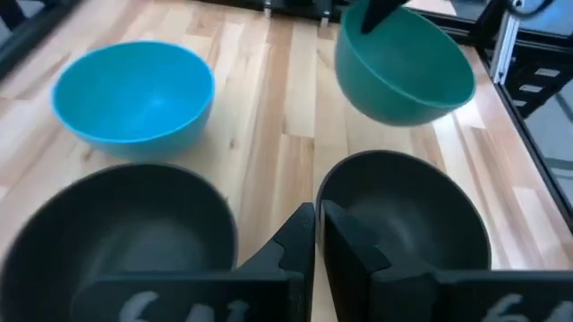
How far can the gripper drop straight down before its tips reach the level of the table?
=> around 19cm
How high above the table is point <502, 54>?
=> around 4cm
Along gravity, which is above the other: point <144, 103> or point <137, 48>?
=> point <137, 48>
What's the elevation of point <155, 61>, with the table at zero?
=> around 6cm
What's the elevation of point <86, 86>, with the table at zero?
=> around 6cm
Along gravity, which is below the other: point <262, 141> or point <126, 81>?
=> point <262, 141>
